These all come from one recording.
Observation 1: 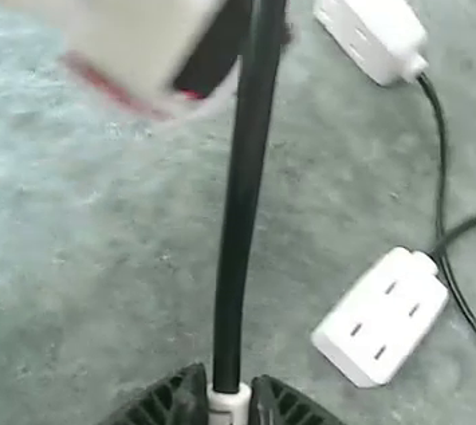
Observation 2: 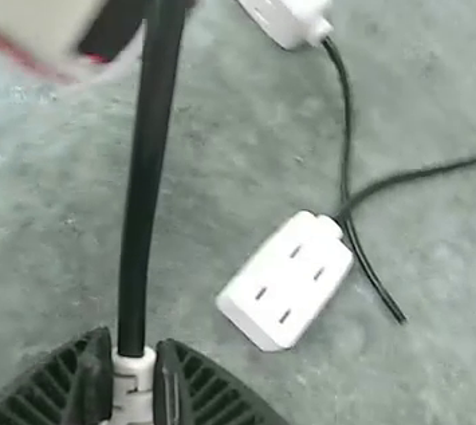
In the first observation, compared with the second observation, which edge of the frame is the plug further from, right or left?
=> left
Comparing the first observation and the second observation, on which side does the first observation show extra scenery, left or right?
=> left
